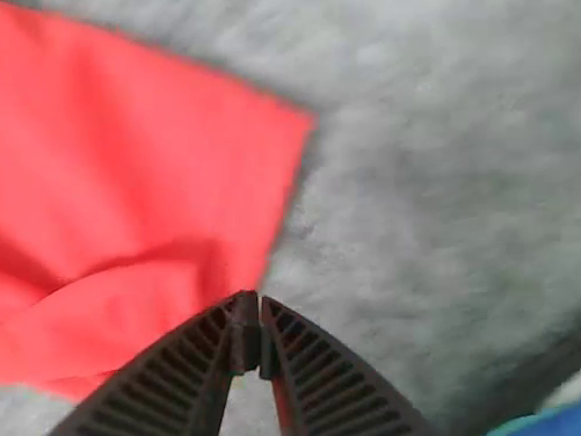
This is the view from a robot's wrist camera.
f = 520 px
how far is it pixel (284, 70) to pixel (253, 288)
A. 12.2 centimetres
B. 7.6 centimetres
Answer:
B
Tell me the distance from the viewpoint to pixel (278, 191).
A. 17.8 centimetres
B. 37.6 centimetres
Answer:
A
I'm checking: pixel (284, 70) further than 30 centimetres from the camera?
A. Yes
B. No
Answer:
B
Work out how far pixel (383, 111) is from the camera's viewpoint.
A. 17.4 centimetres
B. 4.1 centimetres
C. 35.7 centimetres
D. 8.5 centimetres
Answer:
A
